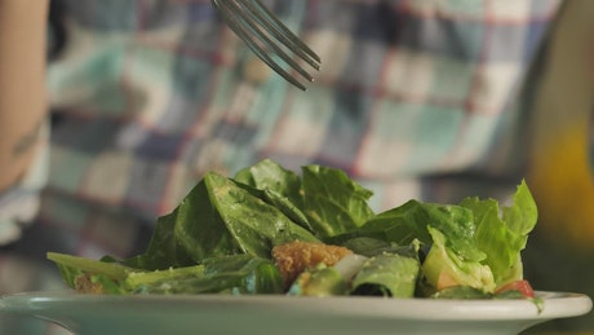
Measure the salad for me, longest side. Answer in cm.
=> Approx. 19.6 cm
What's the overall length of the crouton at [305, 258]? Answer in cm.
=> Approx. 2.8 cm
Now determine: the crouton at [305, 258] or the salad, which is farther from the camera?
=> The salad
